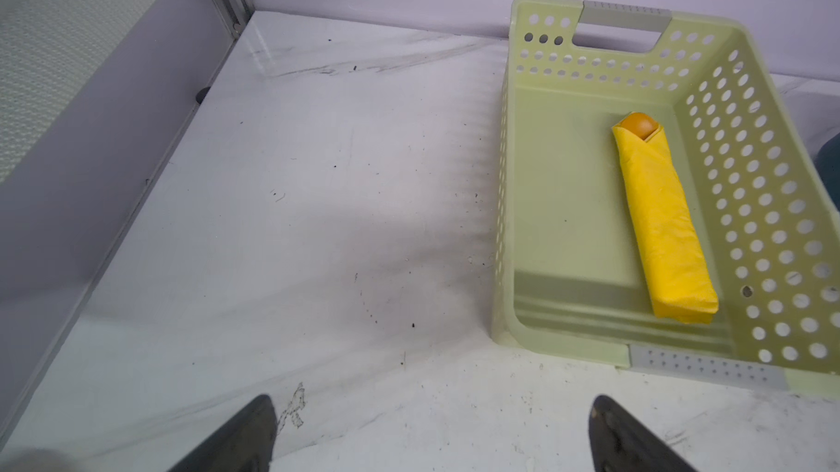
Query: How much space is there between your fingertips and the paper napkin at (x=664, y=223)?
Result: 261 mm.
